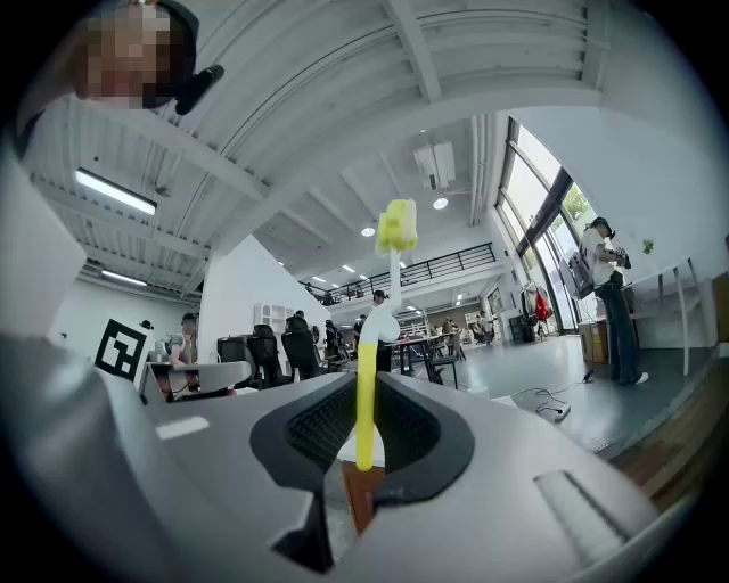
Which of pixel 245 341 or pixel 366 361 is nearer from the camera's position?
pixel 366 361

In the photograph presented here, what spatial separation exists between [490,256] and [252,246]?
727.4cm

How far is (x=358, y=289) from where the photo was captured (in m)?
8.124

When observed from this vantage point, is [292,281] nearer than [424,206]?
Yes

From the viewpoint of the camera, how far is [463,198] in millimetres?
5376

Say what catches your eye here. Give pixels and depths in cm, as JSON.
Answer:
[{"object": "long brush", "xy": [366, 387], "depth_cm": 10.5}]

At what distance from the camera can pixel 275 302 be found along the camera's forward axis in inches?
150.38

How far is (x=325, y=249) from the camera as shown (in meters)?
8.432

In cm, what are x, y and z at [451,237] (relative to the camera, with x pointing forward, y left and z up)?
(614.6, -323.3, 202.5)

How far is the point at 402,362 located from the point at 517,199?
4801 mm

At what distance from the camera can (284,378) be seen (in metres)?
1.663

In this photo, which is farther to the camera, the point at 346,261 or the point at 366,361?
the point at 346,261

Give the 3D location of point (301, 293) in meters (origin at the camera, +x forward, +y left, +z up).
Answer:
(4.950, 2.026, -0.118)

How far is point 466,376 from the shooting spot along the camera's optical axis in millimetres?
2368

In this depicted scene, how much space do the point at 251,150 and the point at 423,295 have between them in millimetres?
6494

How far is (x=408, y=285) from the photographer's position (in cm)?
643.7

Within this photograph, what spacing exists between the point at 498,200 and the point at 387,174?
3.630 meters

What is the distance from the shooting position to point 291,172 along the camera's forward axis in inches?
54.66
